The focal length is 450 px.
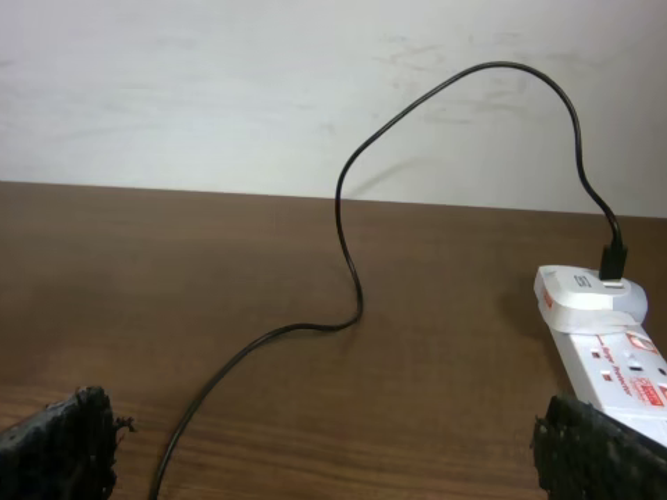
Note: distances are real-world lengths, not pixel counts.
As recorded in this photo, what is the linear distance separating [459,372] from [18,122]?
27.38 inches

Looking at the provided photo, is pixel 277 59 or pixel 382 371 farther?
pixel 277 59

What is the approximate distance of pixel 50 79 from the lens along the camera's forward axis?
24.28 inches

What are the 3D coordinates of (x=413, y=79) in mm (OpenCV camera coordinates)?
(100, -214, 565)

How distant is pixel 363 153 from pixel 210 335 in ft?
1.123

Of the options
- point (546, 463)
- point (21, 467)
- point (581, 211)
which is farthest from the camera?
point (581, 211)

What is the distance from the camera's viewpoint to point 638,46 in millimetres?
518

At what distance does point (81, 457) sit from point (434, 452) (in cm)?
24.6

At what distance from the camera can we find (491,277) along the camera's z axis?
46.7 cm

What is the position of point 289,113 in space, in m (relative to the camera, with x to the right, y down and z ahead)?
(-0.058, -0.183, 0.600)

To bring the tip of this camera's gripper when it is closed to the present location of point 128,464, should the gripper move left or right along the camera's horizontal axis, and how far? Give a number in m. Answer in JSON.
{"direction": "left", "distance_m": 0.124}

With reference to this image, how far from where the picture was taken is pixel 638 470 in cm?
6.7

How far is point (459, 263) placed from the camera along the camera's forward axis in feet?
1.606

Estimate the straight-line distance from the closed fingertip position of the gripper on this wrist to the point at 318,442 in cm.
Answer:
21.4

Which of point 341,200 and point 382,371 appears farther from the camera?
point 341,200

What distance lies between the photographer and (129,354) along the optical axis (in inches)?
14.09

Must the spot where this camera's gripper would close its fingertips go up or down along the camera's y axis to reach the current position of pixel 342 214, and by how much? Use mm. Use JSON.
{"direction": "up", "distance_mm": 81}

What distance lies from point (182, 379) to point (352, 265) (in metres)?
0.211

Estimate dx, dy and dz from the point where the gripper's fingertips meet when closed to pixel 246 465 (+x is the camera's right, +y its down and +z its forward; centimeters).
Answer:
(-5.2, 9.7, 17.9)

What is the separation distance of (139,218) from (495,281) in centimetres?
43.9

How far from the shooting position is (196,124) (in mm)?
621

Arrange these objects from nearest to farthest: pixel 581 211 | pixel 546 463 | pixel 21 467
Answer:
1. pixel 21 467
2. pixel 546 463
3. pixel 581 211

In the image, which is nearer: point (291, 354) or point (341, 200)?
point (291, 354)

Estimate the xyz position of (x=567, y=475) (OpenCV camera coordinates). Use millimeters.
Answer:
(44, 43, 85)

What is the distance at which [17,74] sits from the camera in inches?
24.35

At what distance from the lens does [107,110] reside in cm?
62.7

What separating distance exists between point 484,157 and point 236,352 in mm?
418
